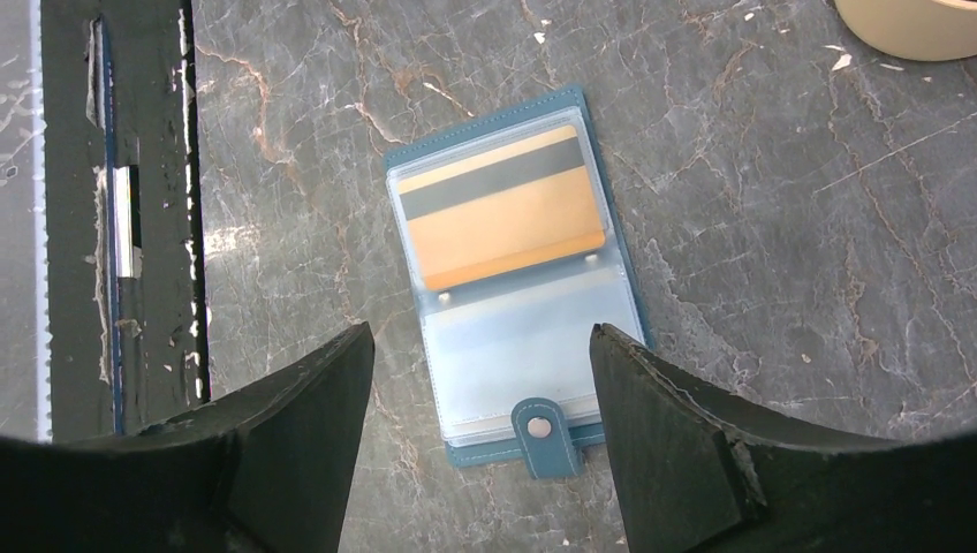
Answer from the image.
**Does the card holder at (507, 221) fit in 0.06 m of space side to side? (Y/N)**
N

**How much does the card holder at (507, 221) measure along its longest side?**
0.165 m

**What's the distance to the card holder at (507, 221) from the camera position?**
0.222 m

